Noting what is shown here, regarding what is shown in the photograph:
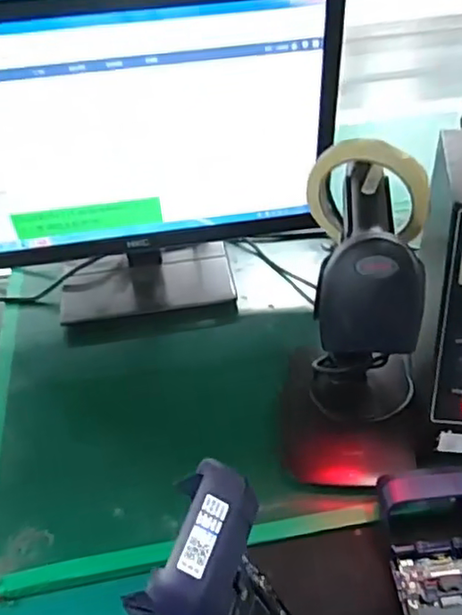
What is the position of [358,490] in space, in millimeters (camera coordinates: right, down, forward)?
(116, 165, 534)

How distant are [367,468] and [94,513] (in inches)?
9.75

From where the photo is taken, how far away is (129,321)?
76.2cm

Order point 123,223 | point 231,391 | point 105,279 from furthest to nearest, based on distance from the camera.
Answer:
point 105,279, point 123,223, point 231,391

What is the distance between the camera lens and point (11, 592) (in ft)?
1.59

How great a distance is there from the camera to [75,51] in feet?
1.90

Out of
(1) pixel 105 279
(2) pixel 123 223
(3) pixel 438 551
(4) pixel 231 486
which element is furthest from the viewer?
(1) pixel 105 279

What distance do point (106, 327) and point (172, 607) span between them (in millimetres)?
514

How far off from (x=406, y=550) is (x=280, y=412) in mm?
172

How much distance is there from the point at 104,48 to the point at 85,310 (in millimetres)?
296

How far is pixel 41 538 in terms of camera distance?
0.52 metres

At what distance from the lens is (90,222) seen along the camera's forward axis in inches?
27.68

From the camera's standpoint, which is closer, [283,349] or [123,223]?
[283,349]

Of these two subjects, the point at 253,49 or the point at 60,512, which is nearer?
the point at 60,512

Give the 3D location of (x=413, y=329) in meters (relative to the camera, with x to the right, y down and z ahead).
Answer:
(0.125, 0.016, 0.414)

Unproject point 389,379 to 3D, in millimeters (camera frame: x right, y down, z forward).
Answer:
(160, 74, 608)

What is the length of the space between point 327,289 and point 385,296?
0.132ft

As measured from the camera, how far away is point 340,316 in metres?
0.41

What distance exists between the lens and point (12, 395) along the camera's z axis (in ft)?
2.02

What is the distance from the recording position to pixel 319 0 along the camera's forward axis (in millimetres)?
568

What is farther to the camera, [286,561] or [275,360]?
[275,360]

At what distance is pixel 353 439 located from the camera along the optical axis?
1.842 ft

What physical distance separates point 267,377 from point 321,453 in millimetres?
93
